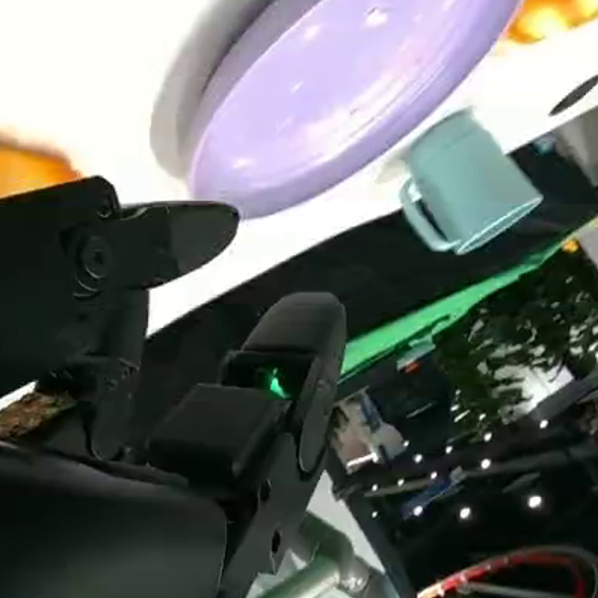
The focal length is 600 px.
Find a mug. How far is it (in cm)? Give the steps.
Pixel: (474, 192)
Opposite edges: (414, 225), (502, 151)
Apparent span = sqrt((502 - 414)**2 + (225 - 151)**2) = 115 px
Real span ~ 9.0 cm
Depth = focal length * real span / apparent span = 600 * 9.0 / 115 = 47.0 cm
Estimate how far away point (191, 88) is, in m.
0.258
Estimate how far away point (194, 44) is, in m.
0.232
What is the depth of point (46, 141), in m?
0.238
